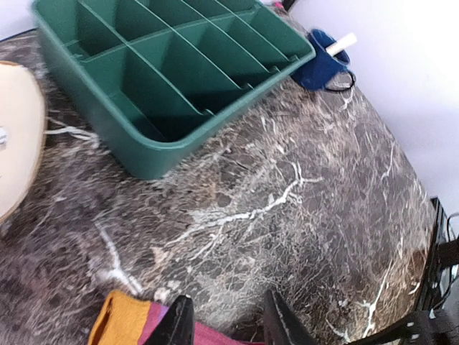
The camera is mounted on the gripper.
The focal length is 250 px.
(1) What distance is the green bin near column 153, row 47 from the robot's fingertips? I need it in centimetres.
Solution: 24.1 cm
